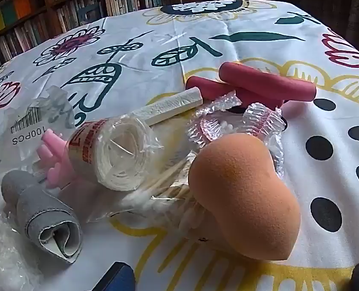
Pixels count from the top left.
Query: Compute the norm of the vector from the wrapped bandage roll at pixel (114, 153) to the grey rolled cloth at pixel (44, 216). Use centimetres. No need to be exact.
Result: Approximately 5 cm.
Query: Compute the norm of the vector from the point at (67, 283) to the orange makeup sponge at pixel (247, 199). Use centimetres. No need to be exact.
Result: Approximately 10 cm.
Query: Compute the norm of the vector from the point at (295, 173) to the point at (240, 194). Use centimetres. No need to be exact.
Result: Approximately 6 cm.
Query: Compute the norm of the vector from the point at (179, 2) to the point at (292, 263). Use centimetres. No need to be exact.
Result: Approximately 166 cm.
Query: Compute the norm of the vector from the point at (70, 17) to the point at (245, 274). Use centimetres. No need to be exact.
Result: Approximately 182 cm.
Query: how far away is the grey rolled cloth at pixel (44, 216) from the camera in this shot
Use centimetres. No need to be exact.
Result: Approximately 11 cm.
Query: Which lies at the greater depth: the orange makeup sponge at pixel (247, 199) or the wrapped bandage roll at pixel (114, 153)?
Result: The wrapped bandage roll.
